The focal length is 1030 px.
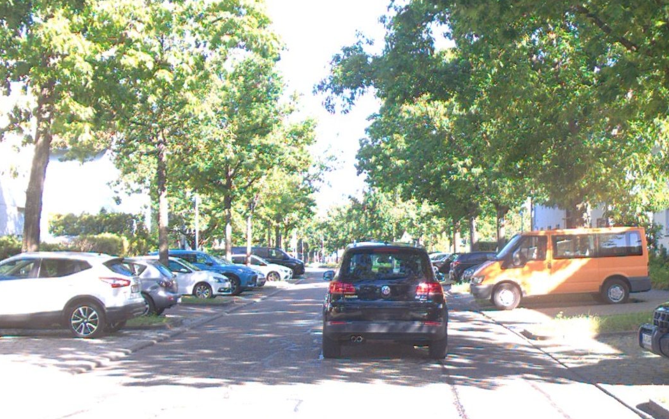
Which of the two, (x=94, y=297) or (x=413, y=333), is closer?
(x=413, y=333)

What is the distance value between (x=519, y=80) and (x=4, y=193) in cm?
2022

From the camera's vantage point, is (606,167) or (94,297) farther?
(606,167)

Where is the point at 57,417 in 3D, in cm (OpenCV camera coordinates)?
(-270, 194, 1027)

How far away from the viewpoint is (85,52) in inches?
929

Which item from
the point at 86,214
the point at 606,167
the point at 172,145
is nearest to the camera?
the point at 606,167

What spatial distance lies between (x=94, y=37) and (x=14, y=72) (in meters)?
2.13

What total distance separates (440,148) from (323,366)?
122ft

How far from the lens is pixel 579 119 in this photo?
29.0 m

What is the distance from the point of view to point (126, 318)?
2169 centimetres

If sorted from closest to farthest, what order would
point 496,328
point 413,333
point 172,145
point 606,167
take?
point 413,333
point 496,328
point 606,167
point 172,145

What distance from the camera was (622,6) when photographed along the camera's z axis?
1602cm

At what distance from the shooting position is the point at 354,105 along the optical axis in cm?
3395

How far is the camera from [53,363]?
15597mm

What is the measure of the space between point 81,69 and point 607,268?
1403 centimetres

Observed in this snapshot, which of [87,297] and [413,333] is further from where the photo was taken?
[87,297]

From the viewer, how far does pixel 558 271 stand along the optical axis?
27042 millimetres

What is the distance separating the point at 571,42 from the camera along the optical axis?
2797cm

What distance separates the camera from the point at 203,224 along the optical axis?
67192 millimetres

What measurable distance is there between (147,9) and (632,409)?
17886mm

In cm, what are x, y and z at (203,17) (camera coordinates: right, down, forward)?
(-333, -467, 2702)

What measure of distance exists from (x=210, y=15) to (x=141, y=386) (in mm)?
17072

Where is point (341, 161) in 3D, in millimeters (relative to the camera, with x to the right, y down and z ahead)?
(556, -3457, 78810)
